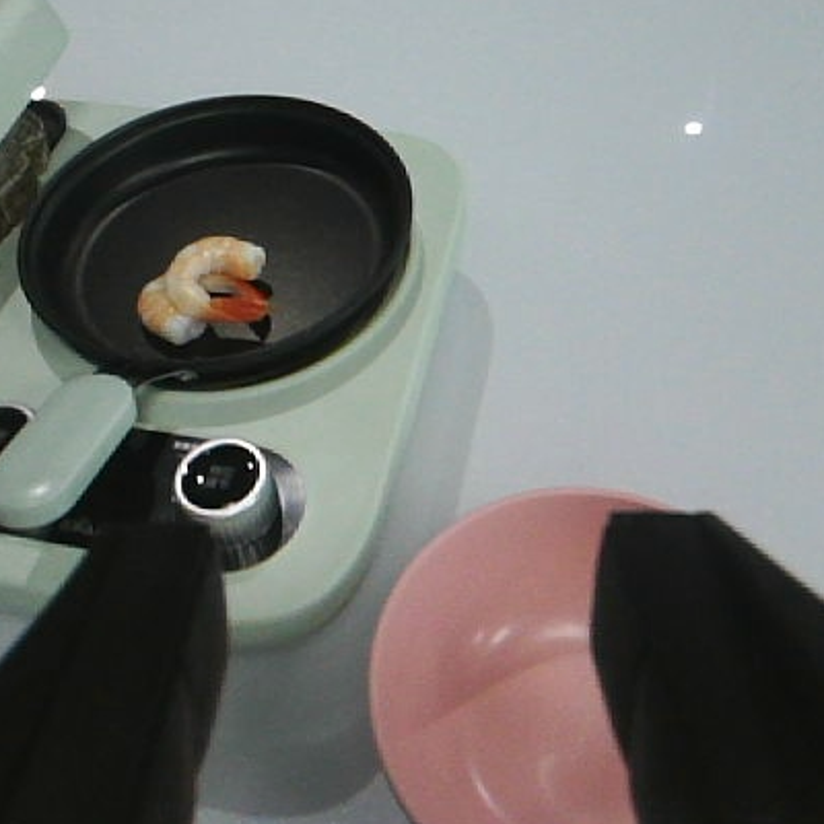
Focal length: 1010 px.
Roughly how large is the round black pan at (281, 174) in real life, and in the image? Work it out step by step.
Real size ≈ 16.4 cm
Edge pixels: (21, 242), (408, 242)
Size in pixels = 408 - 21 = 387 px
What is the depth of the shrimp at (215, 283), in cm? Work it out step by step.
Real size ≈ 5.2 cm
Edge pixels: (138, 308), (260, 269)
Size in pixels = √((260 - 138)² + (308 - 269)²) = 128 px
Depth = focal length · real size / size in pixels = 1010 · 5.2 / 128 = 41.0 cm
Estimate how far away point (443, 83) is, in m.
0.61
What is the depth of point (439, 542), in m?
0.33
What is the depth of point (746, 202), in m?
0.53
